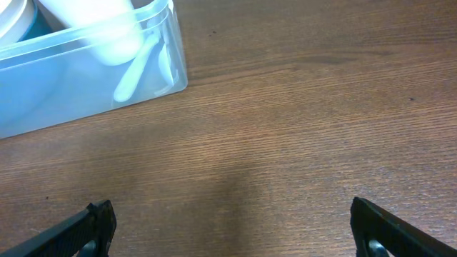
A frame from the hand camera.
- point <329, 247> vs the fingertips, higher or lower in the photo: Lower
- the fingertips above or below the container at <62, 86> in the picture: Below
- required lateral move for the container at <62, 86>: Left
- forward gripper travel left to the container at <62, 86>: 12.2 cm
